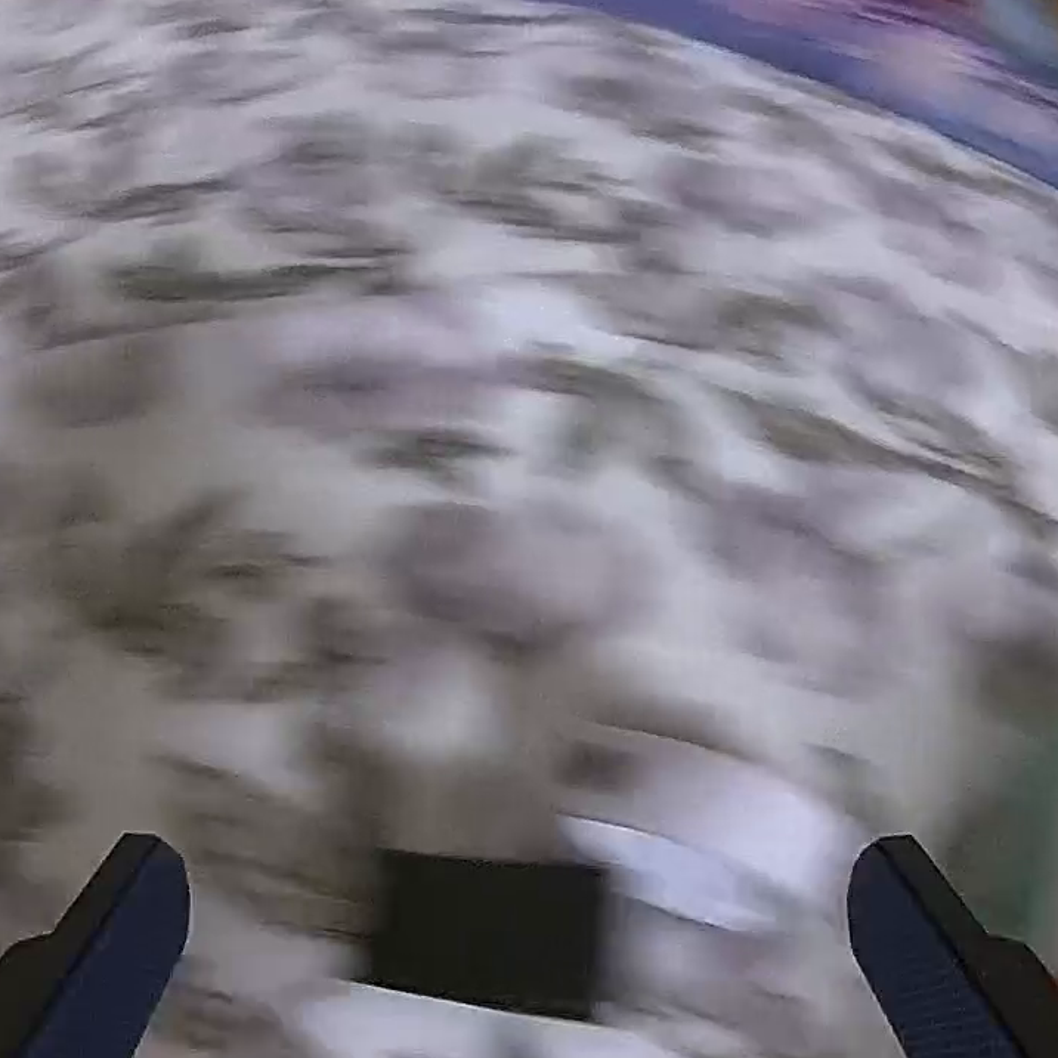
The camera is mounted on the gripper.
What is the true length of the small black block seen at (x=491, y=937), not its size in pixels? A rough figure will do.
42 mm

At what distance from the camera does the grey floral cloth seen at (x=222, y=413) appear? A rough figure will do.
245 mm

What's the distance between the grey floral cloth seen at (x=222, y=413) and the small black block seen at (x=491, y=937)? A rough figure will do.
164 mm

